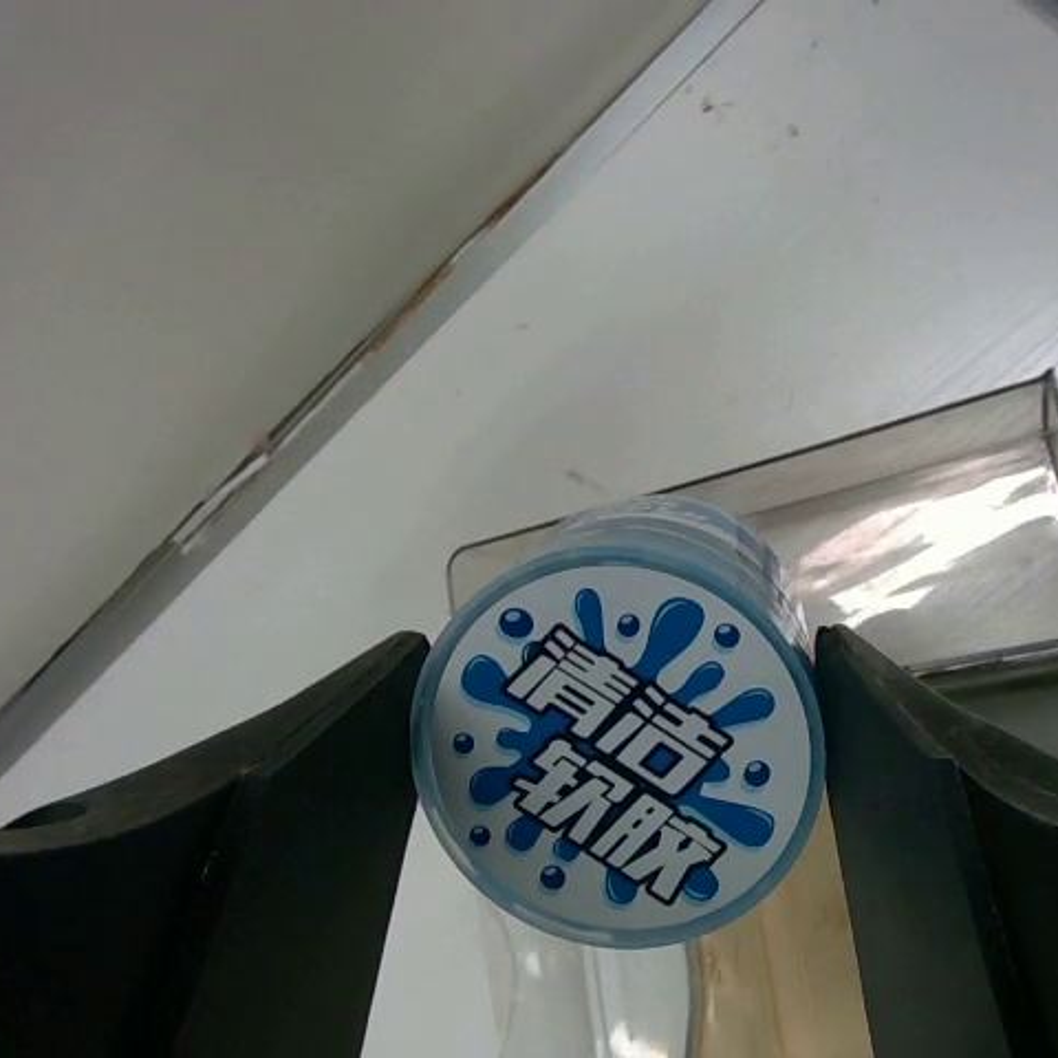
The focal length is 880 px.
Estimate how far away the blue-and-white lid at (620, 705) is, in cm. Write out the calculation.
Actual size: about 6.1 cm
Edges: (604, 945), (631, 556)
Size in the image = sqrt((631 - 604)^2 + (945 - 556)^2) = 390 px
Distance = focal length * actual size / size in the image = 880 * 6.1 / 390 = 13.8 cm
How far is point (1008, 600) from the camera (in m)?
0.308
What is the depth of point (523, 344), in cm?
41.6
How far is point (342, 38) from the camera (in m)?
0.349
